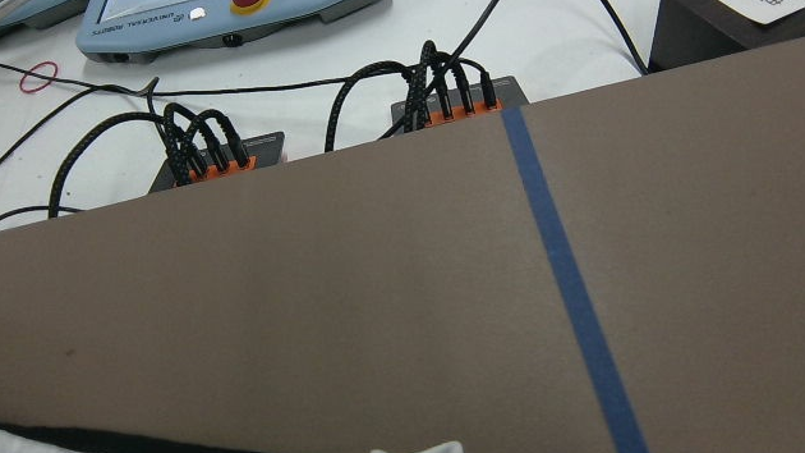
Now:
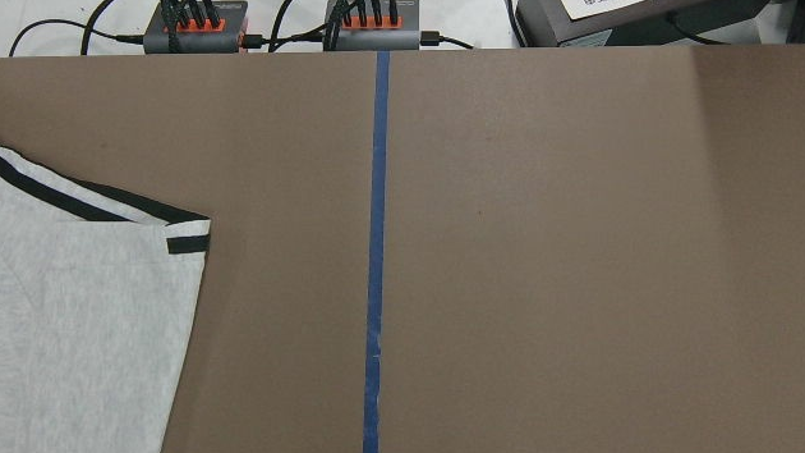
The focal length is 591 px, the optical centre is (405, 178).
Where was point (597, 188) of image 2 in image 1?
out of view
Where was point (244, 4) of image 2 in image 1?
[280, 135]
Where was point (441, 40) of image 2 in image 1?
hidden
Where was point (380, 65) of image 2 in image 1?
[510, 125]
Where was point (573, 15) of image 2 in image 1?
[761, 21]
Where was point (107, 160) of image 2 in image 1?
[75, 379]
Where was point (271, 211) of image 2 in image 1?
[386, 415]
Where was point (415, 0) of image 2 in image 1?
[510, 79]
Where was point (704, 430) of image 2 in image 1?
out of view
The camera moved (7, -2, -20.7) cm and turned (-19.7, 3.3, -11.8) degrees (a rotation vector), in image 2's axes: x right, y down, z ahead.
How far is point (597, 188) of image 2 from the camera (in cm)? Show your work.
Match in image 1: out of view, so can't triangulate
Depth ≈ 43.7 cm
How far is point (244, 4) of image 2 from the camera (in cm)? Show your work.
Match in image 1: (280, 135)
Lens distortion: small
Without the rotation = (280, 135) rotated by (19.7, -3.3, 11.8) degrees = (265, -117)
Parallax in y = -117 - 4 = -121 px
Pixels from centre = -117 - 178 = -295 px
Depth = (focal length * move down - pixels from centre * move ahead) / parallax = (591 * (-2) - (-295) * (-20.7)) / (-121) = (-1182 - 6106.5) / (-121) = -7288.5 / (-121) = 60.2 cm
